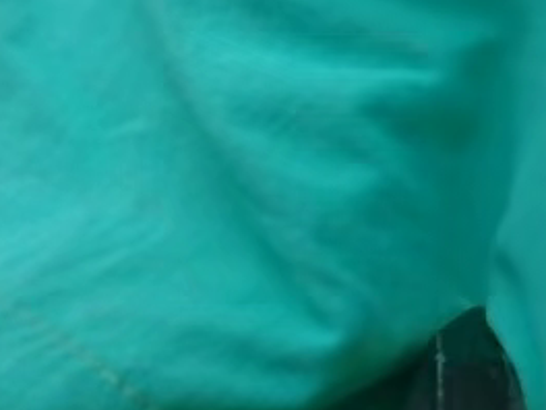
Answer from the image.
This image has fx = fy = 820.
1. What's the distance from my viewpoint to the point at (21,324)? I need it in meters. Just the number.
0.094
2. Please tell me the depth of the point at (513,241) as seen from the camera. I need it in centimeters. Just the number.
7.4
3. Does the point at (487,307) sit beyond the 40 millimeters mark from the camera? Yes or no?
yes
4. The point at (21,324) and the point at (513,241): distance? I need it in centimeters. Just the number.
5.5
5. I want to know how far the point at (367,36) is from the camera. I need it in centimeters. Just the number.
8.7
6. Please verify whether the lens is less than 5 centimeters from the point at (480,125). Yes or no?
no
